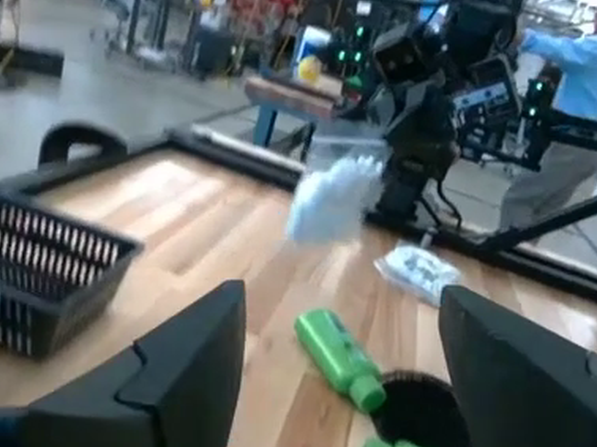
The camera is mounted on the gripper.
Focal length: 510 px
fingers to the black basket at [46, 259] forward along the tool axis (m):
0.275
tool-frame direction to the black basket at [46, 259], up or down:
down
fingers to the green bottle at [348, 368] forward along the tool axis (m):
0.223
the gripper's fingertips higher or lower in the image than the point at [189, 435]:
higher
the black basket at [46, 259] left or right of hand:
left
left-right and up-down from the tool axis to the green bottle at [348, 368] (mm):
right by 27; down by 173
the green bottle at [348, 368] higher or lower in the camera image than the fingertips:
lower
